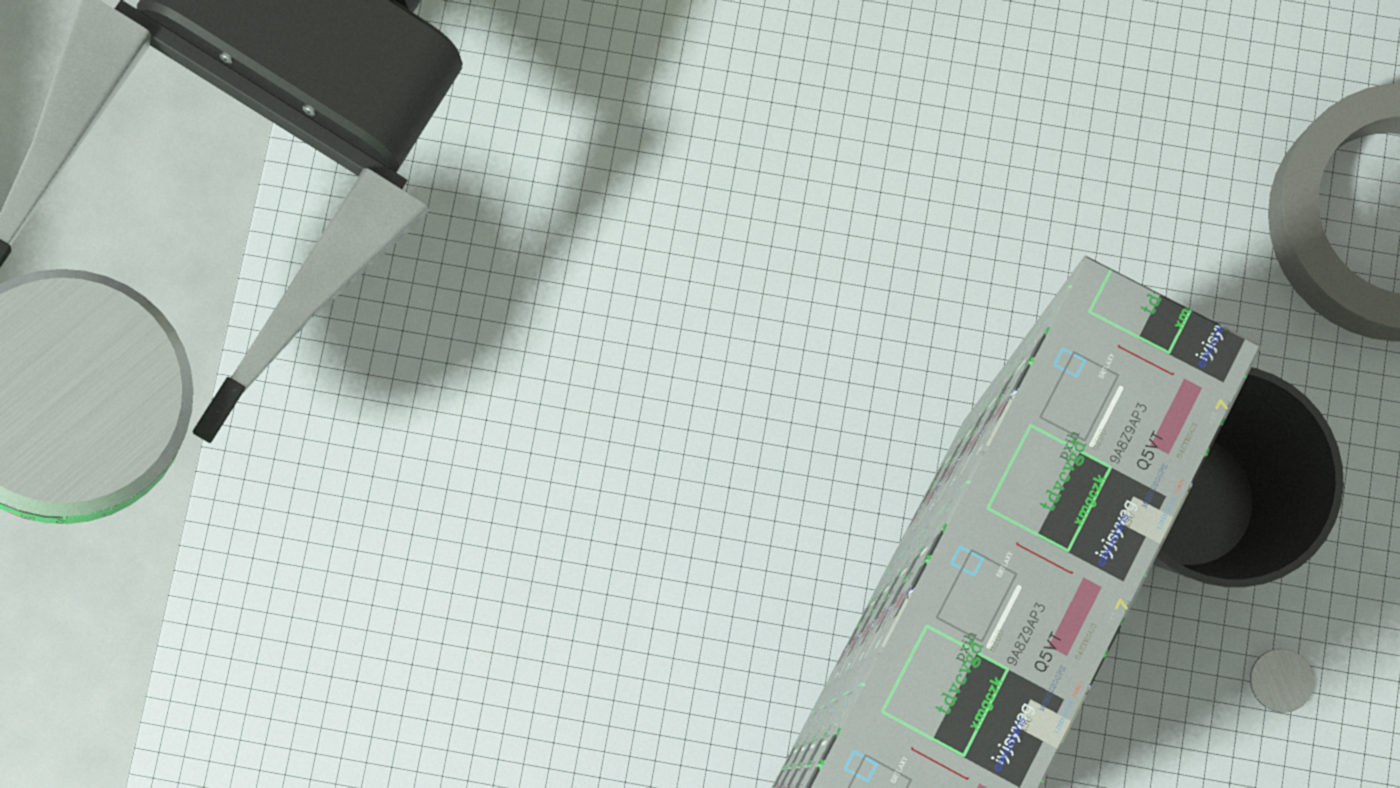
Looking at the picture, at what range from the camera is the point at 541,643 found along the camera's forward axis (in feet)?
2.785

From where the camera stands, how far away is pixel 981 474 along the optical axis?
22.72 inches

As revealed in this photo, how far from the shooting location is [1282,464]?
82.5 centimetres

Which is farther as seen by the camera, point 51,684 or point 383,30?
point 51,684

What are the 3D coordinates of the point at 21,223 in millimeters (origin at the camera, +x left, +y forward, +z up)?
(235, 723, 59)

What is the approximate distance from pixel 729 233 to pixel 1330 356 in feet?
0.838

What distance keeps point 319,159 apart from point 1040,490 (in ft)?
1.379

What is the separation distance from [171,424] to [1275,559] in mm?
412

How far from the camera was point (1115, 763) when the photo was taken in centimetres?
84.0

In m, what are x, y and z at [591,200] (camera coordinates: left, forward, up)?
(0.046, 0.882, 0.082)

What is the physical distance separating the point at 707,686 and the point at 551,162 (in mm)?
230

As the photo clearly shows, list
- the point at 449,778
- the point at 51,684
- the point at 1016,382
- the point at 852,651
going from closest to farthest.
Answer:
the point at 1016,382 < the point at 852,651 < the point at 449,778 < the point at 51,684

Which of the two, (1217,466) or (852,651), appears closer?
(852,651)

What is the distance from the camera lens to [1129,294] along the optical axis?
1.923 feet

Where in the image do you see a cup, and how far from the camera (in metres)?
(1259, 491), 0.848 metres

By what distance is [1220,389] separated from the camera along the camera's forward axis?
1.907ft

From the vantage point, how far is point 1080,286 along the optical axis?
0.587 metres

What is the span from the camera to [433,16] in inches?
35.32
